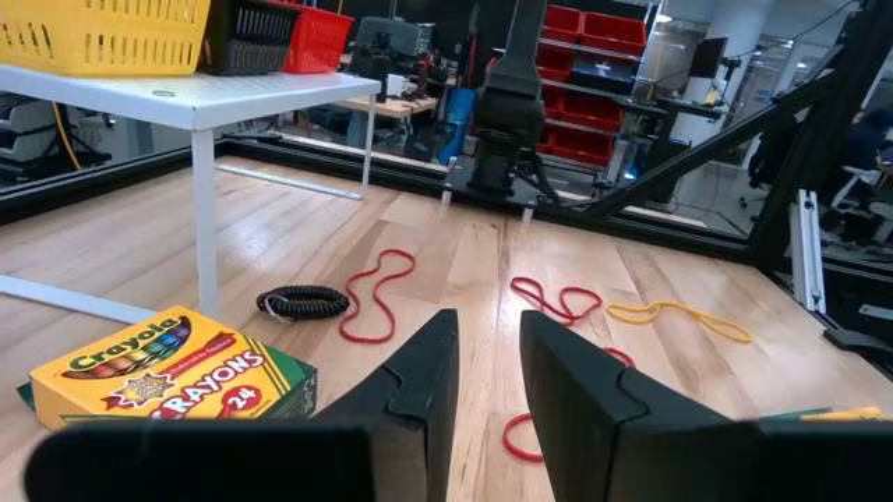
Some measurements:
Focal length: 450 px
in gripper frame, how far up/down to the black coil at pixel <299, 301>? down 7.7 centimeters
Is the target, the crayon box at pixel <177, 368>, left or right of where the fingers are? left
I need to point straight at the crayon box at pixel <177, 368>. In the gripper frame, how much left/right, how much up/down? left 13.6 centimeters, then down 6.5 centimeters
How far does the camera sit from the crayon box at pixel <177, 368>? 20.7 centimeters
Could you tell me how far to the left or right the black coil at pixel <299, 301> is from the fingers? left 11.2 centimeters
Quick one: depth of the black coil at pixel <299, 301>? 30.2 centimeters
